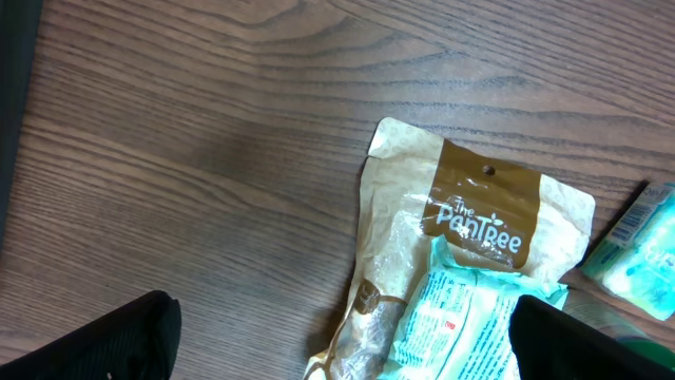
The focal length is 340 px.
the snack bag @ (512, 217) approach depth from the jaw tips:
11.0 cm
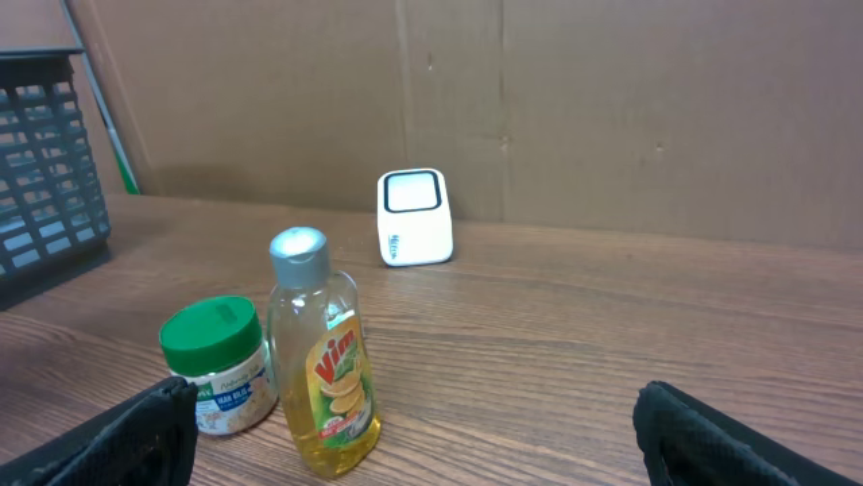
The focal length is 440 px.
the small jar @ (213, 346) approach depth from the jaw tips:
16.4 cm
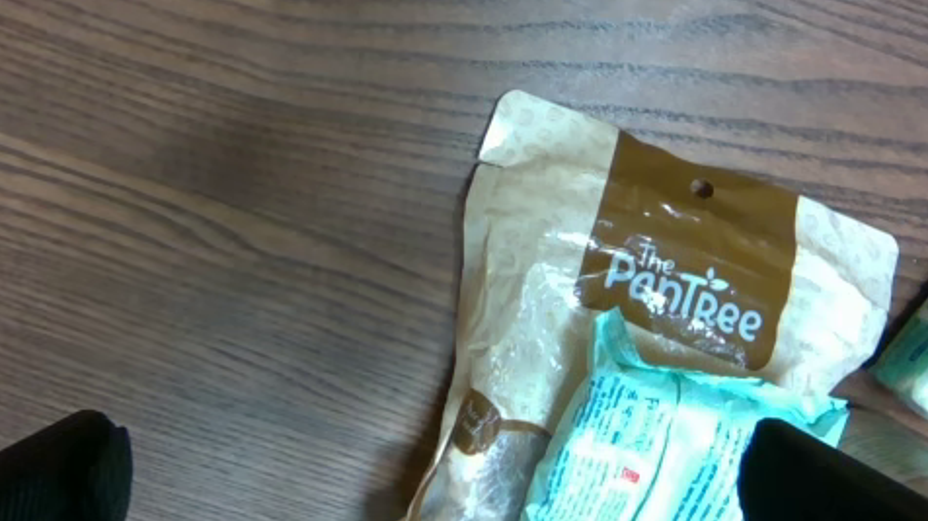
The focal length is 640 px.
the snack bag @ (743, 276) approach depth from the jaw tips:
11.0 cm
